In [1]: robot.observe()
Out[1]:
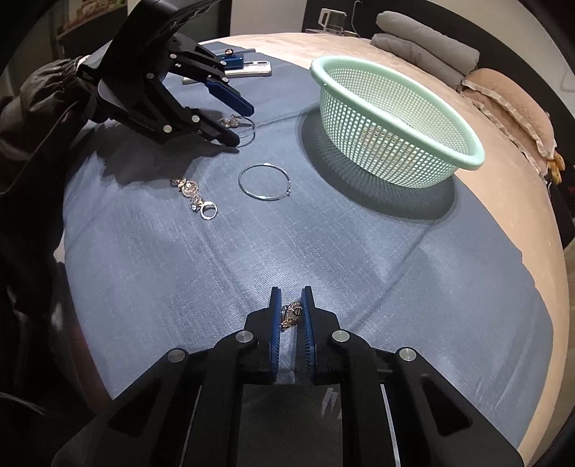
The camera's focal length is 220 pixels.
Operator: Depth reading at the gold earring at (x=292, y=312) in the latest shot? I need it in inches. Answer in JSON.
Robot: {"result_in": 5.1}
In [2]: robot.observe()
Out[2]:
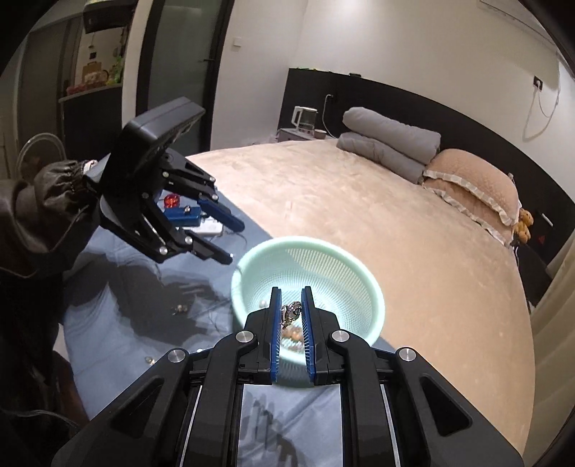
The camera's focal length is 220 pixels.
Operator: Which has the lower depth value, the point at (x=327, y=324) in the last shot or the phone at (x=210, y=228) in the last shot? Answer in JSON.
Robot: {"result": "point at (x=327, y=324) in the last shot"}
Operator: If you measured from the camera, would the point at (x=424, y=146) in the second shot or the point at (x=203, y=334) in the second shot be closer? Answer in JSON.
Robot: {"result": "point at (x=203, y=334) in the second shot"}
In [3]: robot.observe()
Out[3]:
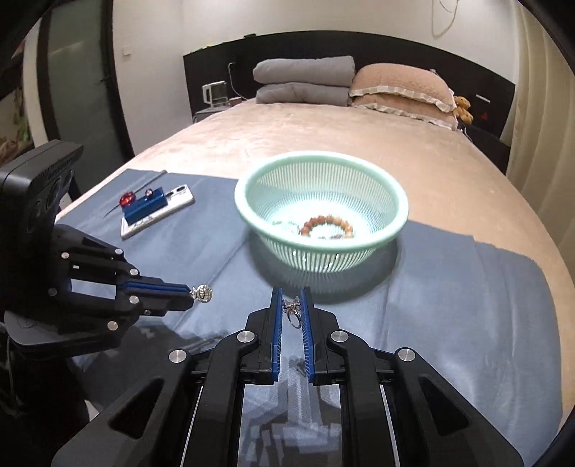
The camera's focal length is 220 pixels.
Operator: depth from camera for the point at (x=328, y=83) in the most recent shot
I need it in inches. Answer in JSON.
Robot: {"result_in": 41.2}
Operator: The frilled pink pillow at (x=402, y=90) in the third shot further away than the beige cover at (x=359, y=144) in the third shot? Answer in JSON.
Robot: {"result": true}
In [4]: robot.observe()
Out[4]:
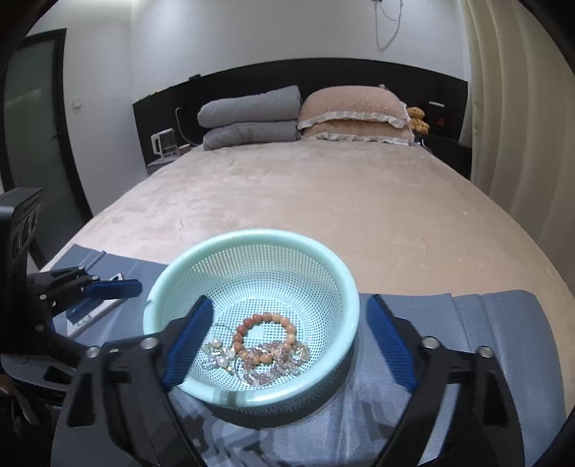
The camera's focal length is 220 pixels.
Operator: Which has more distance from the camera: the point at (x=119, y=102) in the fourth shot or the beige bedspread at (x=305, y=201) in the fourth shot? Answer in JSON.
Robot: {"result": "point at (x=119, y=102) in the fourth shot"}
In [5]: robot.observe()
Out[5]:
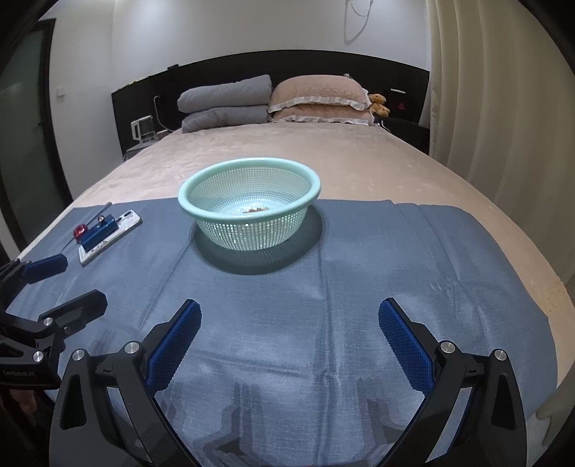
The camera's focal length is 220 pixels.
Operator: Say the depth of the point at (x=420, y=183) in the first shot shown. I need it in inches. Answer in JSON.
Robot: {"result_in": 7.0}
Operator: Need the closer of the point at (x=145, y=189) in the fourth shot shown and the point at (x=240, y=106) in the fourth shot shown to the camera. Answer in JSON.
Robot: {"result": "point at (x=145, y=189) in the fourth shot shown"}
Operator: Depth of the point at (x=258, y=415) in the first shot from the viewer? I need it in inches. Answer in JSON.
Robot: {"result_in": 3.8}
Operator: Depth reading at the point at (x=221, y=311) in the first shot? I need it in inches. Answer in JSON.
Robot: {"result_in": 4.9}
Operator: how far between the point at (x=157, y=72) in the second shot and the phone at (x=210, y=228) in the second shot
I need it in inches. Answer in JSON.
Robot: {"result_in": 61.1}
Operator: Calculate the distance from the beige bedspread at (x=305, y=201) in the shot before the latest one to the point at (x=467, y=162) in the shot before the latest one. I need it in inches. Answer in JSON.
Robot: {"result_in": 55.1}
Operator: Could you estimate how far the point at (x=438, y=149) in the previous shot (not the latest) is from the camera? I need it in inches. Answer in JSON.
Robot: {"result_in": 44.3}
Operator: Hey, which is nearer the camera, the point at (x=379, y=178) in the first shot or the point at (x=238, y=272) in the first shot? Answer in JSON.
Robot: {"result": "point at (x=238, y=272) in the first shot"}
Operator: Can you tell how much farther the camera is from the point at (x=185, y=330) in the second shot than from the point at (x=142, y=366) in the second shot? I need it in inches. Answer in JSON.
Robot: {"result_in": 2.4}
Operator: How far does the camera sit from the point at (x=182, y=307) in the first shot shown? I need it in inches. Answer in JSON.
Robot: {"result_in": 4.9}
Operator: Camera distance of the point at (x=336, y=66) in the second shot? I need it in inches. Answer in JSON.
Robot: {"result_in": 58.8}
